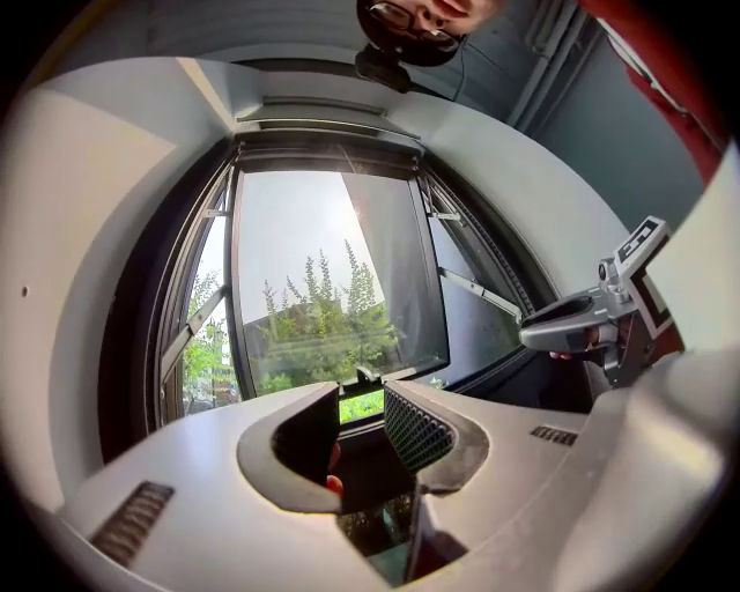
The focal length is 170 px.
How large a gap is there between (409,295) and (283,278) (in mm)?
422

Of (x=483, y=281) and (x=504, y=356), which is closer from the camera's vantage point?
(x=504, y=356)

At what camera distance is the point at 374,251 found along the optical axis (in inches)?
22.93

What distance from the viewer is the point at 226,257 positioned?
1.280ft

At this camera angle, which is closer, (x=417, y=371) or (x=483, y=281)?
(x=483, y=281)

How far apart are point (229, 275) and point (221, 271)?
0.081ft

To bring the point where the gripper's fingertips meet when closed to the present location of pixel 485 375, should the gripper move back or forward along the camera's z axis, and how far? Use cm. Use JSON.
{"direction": "forward", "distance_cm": 10.2}

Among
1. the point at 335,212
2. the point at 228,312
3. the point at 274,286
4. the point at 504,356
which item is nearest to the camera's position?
the point at 504,356

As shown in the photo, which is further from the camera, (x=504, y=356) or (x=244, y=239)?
(x=244, y=239)

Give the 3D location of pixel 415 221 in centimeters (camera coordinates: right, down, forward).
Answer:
(18.6, -30.4, 66.1)

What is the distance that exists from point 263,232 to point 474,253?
64.0 cm

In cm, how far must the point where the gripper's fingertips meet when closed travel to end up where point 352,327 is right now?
43.6

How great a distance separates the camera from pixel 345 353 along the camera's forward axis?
0.53m

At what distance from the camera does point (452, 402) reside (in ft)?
0.23

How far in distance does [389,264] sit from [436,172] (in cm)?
39.2

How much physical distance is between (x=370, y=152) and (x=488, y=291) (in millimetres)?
617

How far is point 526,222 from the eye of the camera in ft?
1.12

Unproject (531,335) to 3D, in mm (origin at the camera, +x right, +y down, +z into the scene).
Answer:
(178, 43, 149)

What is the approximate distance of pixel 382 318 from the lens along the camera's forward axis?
1.895 feet

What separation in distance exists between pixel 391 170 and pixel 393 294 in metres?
0.49

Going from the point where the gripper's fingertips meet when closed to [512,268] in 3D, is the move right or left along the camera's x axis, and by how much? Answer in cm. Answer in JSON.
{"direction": "right", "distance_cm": 33.8}

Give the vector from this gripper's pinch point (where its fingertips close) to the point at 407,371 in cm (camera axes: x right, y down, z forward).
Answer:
(12.3, 20.5, 45.6)

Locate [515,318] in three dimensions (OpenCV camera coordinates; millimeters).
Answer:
(377, 57, 375)

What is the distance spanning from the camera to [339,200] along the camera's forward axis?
55.2cm

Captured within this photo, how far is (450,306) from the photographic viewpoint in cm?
60.9

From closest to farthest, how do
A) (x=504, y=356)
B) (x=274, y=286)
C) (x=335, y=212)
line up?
(x=504, y=356) < (x=274, y=286) < (x=335, y=212)

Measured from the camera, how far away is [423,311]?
63.9cm
